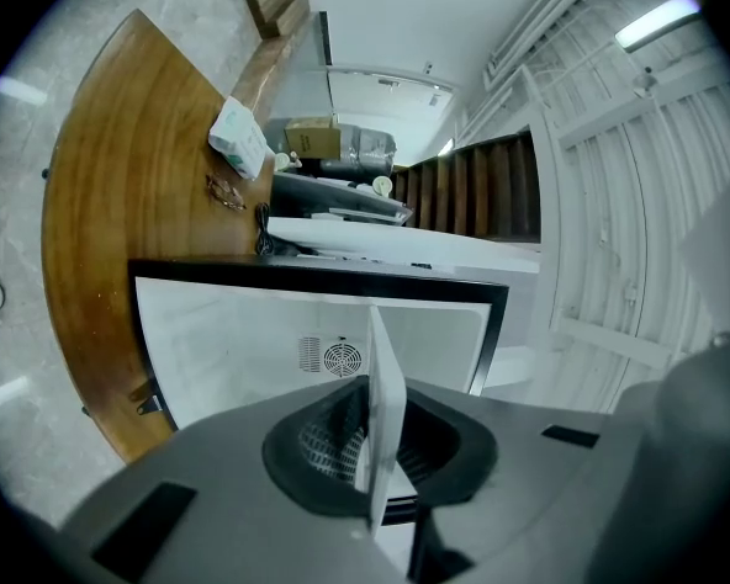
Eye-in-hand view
[request] Determine whether the surface at (490, 164) is located at a distance greater than 4 m from the camera.
a: Yes
b: No
[reply] b
[request] Tell me how far into the scene the surface at (259, 325) sits, measured from the camera.
a: 0.4 m
b: 0.8 m
c: 0.6 m
d: 0.3 m
[reply] a
[request] Depth of the surface at (275, 375) from the viewer?
a: 0.4 m
b: 0.2 m
[reply] a
